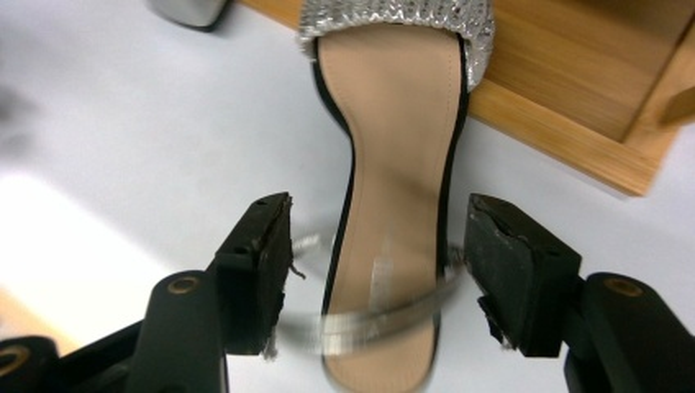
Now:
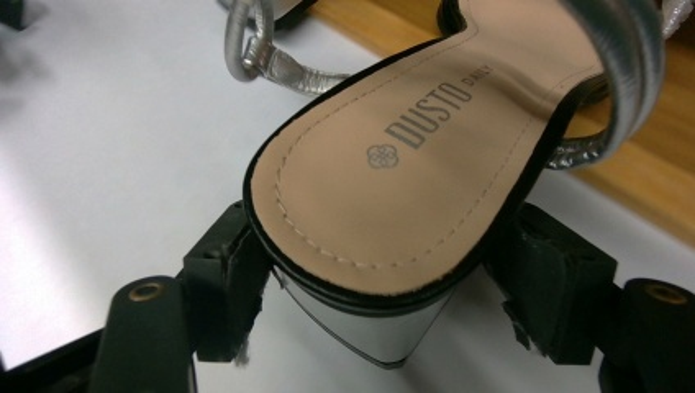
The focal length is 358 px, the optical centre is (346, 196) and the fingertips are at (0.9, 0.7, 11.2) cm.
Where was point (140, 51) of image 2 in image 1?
[103, 67]
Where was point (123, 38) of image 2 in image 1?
[83, 58]
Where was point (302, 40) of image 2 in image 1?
[235, 28]
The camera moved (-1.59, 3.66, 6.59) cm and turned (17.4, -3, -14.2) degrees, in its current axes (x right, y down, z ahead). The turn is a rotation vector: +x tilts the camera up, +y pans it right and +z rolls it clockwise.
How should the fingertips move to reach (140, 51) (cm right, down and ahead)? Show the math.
In image 1: (103, 67)
Lens distortion: small
Without the rotation = (103, 67) rotated by (-17.4, 3, 14.2) degrees = (169, 135)
Disparity in y = 135 − 51 = 84 px
Pixels from centre = 135 − 196 = -61 px
Depth = (focal length × move down − pixels from centre × move ahead) ÷ disparity = (358 × 3.66 − (-61) × 6.59) ÷ 84 = (1310.28 − (-401.99)) ÷ 84 = 1712.27 ÷ 84 = 20.4 cm
Right of the camera ≈ -11.9 cm
Down from the camera ≈ -8.3 cm
From the fingertips = (right, down, depth) − fingertips = (-11.9, -8.3, 20.4) − (0.9, 0.7, 11.2) = (-12.8, -9.0, 9.2) cm
Is that point where the fingertips would close? no
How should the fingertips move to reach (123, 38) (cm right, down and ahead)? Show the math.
In image 1: (83, 58)
Lens distortion: small
Without the rotation = (83, 58) rotated by (-17.4, 3, 14.2) degrees = (155, 124)
Disparity in y = 124 − 38 = 86 px
Pixels from centre = 124 − 196 = -72 px
Depth = (focal length × move down − pixels from centre × move ahead) ÷ disparity = (358 × 3.66 − (-72) × 6.59) ÷ 86 = (1310.28 − (-474.48)) ÷ 86 = 1784.76 ÷ 86 = 20.8 cm
Right of the camera ≈ -13.2 cm
Down from the camera ≈ -9.2 cm
From the fingertips = (right, down, depth) − fingertips = (-13.2, -9.2, 20.8) − (0.9, 0.7, 11.2) = (-14.1, -9.9, 9.6) cm
Is that point where the fingertips would close? no
